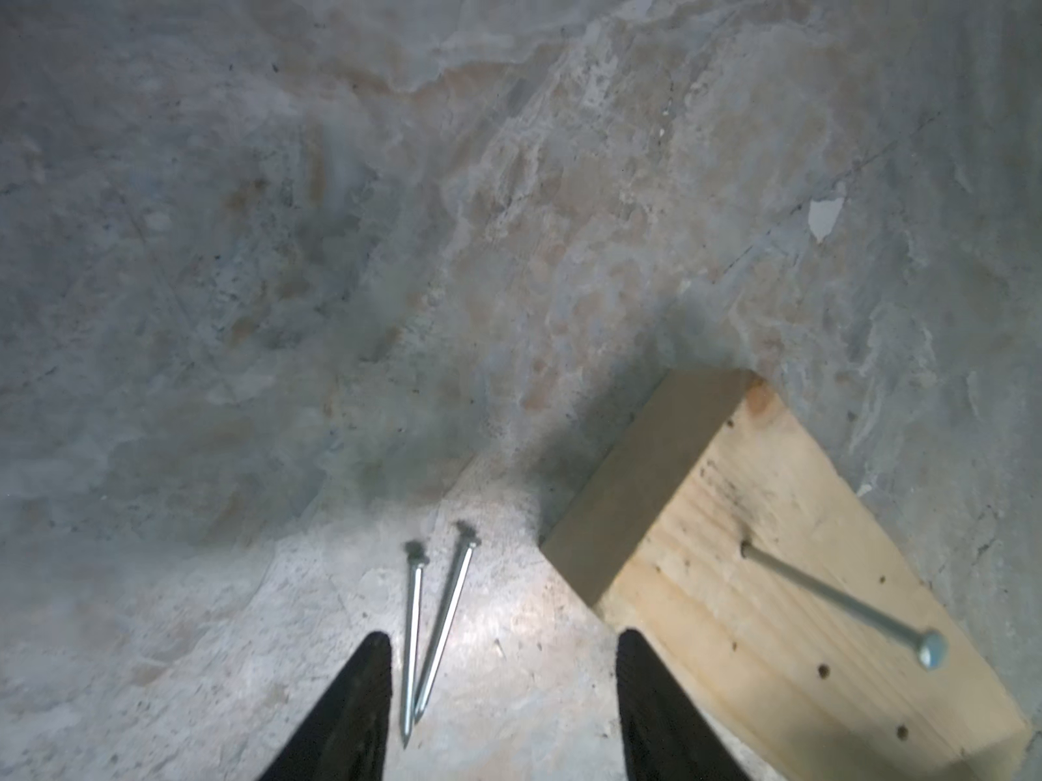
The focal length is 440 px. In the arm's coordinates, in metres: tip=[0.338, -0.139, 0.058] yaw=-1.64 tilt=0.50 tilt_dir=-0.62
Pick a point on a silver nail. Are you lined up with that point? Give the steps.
Silver nail: at (469, 541)
Spot straight below the gripper: (462, 559)
Error right in the image ≈ 0.003 m
Error up in the image ≈ 0.005 m
Image right, in the arm's axes = (cos(yaw), sin(yaw)) = (cos(-1.64), sin(-1.64)) = (-0.069, -0.998)
Image up, in the arm's axes = (-sin(yaw), cos(yaw)) = (0.998, -0.069)
Move = error right × image right + error up × image up = 0.003 × (-0.069, -0.998) + 0.005 × (0.998, -0.069) = (0.005, -0.003) m
Goal = tip + move = (0.338, -0.139) + (0.005, -0.003) = (0.343, -0.142) m
Length of the move = √(0.005² + (-0.003)²) = 0.006 m
Lined up (within 0.02 m)? 0.006 < 0.02, so yes
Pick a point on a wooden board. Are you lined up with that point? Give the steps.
Wooden board: at (716, 473)
Spot straight below the gripper: (462, 559)
Error right in the image ≈ 0.066 m
Error up in the image ≈ 0.029 m
Image right, in the arm's axes = (cos(yaw), sin(yaw)) = (cos(-1.64), sin(-1.64)) = (-0.069, -0.998)
Image up, in the arm's axes = (-sin(yaw), cos(yaw)) = (0.998, -0.069)
Move = error right × image right + error up × image up = 0.066 × (-0.069, -0.998) + 0.029 × (0.998, -0.069) = (0.024, -0.068) m
Goal = tip + move = (0.338, -0.139) + (0.024, -0.068) = (0.362, -0.207) m
Length of the move = √(0.024² + (-0.068)²) = 0.072 m
Lined up (within 0.02 m)? 0.072 ≥ 0.02, so no
